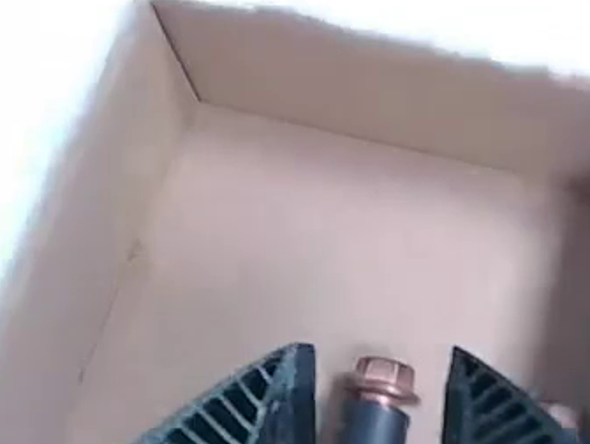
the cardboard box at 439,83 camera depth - 8.4 inches
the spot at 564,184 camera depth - 9.3 inches
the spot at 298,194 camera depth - 9.7 inches
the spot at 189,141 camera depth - 10.2 inches
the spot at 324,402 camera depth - 8.7 inches
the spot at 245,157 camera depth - 10.0 inches
